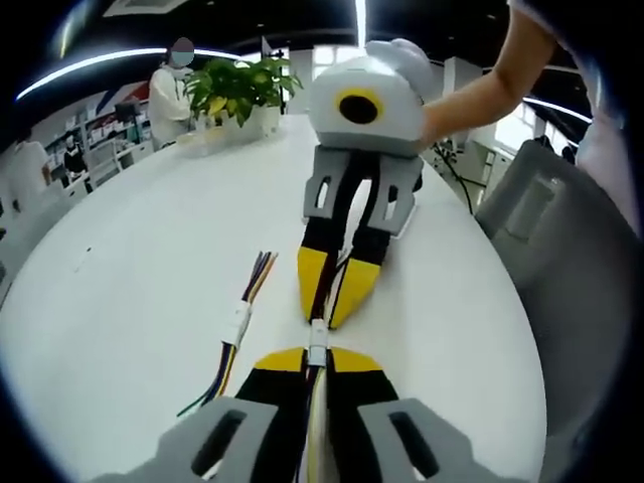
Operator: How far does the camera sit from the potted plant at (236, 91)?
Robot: 449 mm
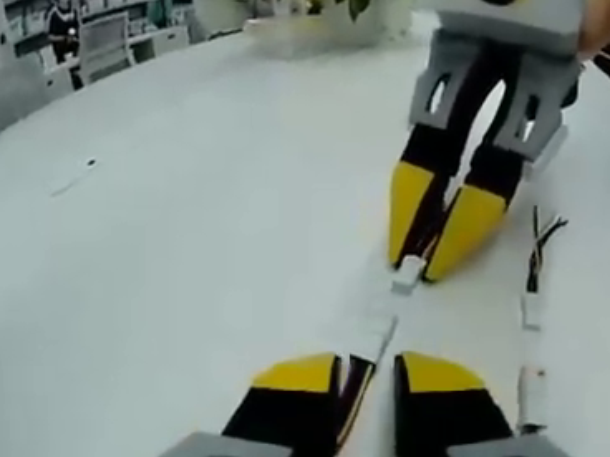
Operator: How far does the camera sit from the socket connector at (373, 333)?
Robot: 136 mm
